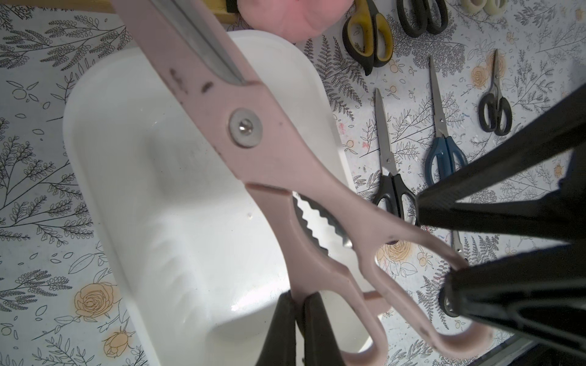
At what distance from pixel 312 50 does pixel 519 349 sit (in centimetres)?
49.4

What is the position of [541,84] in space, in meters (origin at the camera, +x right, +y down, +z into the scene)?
(0.398, -0.152, 0.334)

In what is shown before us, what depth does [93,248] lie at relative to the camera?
0.561 feet

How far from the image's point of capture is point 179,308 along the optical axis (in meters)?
0.17

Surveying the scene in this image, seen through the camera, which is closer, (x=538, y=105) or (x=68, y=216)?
(x=68, y=216)

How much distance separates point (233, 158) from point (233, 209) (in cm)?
13.9

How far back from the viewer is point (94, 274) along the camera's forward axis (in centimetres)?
17.1

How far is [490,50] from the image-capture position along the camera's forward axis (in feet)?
0.99

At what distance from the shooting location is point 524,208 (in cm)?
8.5

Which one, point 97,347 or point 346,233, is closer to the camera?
point 346,233

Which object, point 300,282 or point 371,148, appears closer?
point 300,282

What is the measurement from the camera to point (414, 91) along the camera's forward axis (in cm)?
26.4

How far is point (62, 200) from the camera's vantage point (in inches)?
6.56

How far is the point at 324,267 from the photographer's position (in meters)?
0.08

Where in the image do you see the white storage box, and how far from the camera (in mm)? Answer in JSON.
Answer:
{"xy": [159, 222], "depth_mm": 175}

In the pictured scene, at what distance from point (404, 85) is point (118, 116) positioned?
29.3 cm

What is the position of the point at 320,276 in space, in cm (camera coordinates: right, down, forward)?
(0.9, 3.4, 8.0)

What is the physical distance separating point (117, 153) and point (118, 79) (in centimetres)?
4.8
